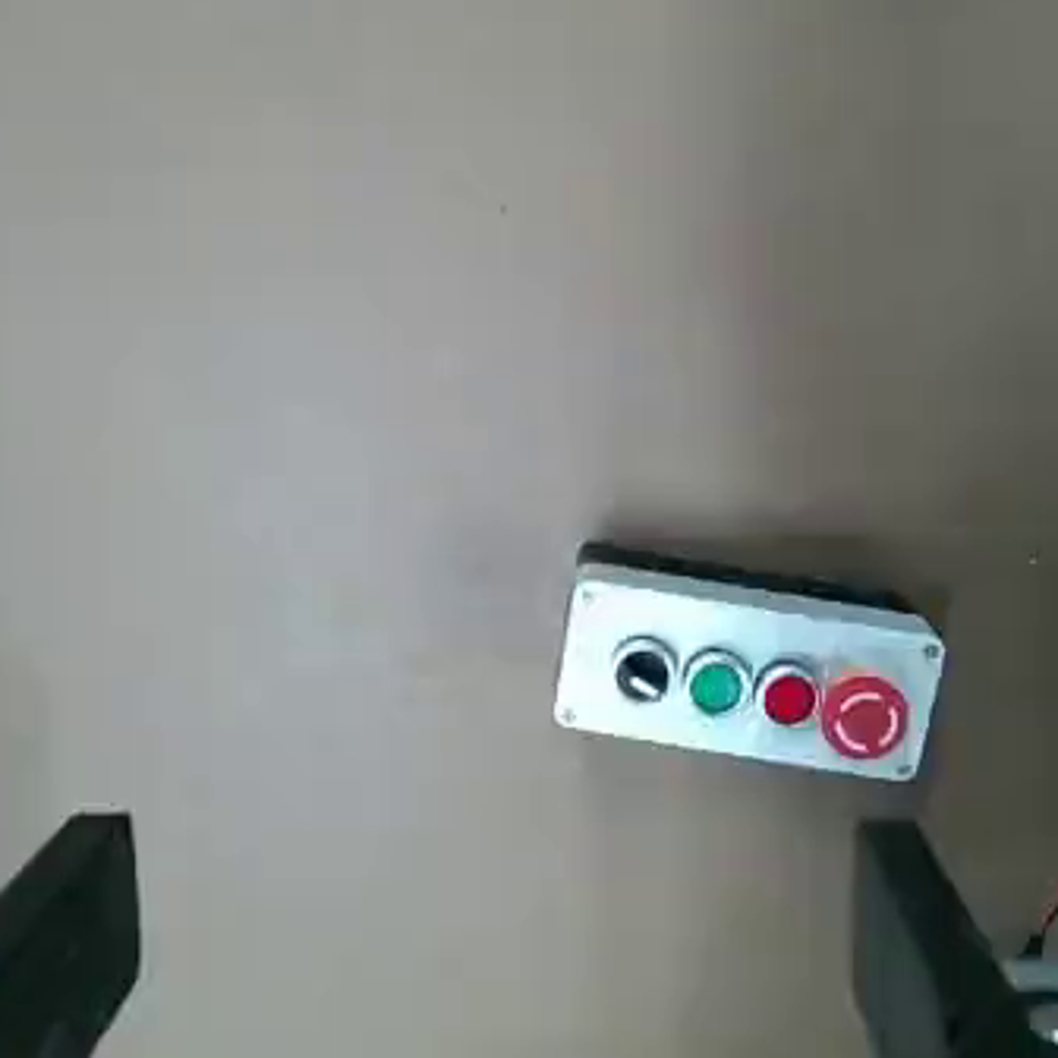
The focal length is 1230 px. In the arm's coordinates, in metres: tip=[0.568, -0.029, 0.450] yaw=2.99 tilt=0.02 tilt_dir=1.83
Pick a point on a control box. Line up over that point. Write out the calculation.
Control box: pixel (684, 653)
Going straight down, the gripper lands at: (560, 412)
Error right in the image ≈ 0.056 m
Error up in the image ≈ -0.102 m
Image right, in the arm's axes = (cos(yaw), sin(yaw)) = (cos(2.99), sin(2.99)) = (-0.989, 0.151)
Image up, in the arm's axes = (-sin(yaw), cos(yaw)) = (-0.151, -0.989)
Move = error right × image right + error up × image up = 0.056 × (-0.989, 0.151) + (-0.102) × (-0.151, -0.989) = (-0.040, 0.109) m
Target = tip + move = (0.568, -0.029) + (-0.040, 0.109) = (0.528, 0.080) m
Distance to move = √((-0.040)² + 0.109²) = 0.116 m
Already lined up (within 0.02 m)? 0.116 ≥ 0.02, so no
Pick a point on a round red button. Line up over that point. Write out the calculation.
Round red button: pixel (861, 710)
Going straight down, the gripper lands at: (560, 412)
Error right in the image ≈ 0.132 m
Error up in the image ≈ -0.122 m
Image right, in the arm's axes = (cos(yaw), sin(yaw)) = (cos(2.99), sin(2.99)) = (-0.989, 0.151)
Image up, in the arm's axes = (-sin(yaw), cos(yaw)) = (-0.151, -0.989)
Move = error right × image right + error up × image up = 0.132 × (-0.989, 0.151) + (-0.122) × (-0.151, -0.989) = (-0.112, 0.141) m
Target = tip + move = (0.568, -0.029) + (-0.112, 0.141) = (0.456, 0.112) m
Distance to move = √((-0.112)² + 0.141²) = 0.180 m
Already lined up (within 0.02 m)? 0.180 ≥ 0.02, so no
